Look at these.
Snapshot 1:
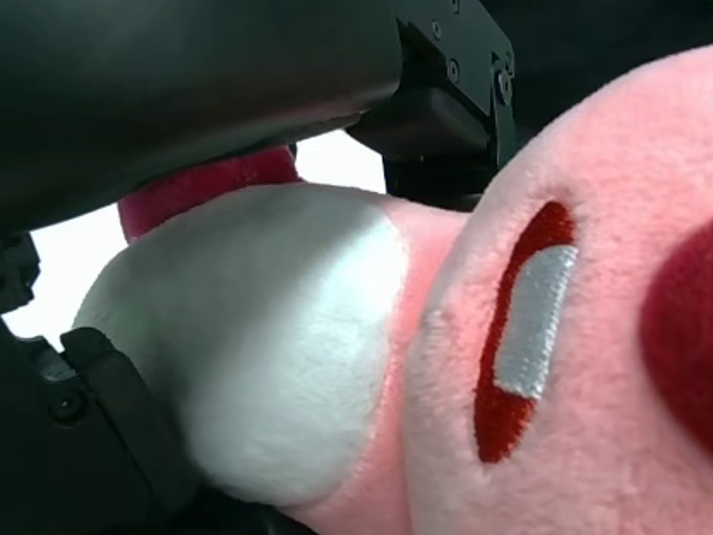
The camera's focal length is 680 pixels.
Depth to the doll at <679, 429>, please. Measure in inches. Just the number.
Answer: 2.5
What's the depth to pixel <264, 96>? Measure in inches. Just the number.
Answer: 2.9
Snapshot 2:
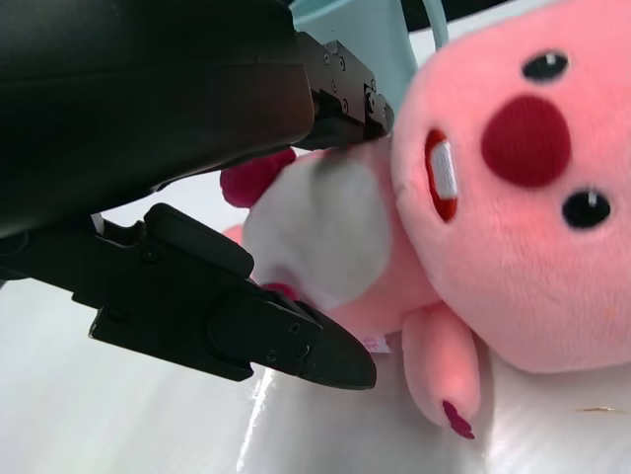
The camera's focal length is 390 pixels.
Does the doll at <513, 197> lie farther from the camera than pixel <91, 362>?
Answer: No
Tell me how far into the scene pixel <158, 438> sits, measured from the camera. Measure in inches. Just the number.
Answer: 8.0
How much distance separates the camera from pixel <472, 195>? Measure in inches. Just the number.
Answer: 3.9
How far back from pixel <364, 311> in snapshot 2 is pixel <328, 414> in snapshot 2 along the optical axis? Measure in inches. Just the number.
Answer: 0.9
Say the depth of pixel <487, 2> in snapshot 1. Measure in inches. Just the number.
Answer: 26.6
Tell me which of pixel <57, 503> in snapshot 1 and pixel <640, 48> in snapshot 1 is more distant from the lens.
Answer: pixel <640, 48> in snapshot 1
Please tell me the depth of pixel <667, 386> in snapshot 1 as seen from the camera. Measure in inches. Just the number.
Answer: 2.5
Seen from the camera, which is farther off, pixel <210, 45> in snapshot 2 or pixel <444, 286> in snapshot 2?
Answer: pixel <444, 286> in snapshot 2
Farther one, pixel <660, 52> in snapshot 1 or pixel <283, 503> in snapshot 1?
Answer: pixel <660, 52> in snapshot 1
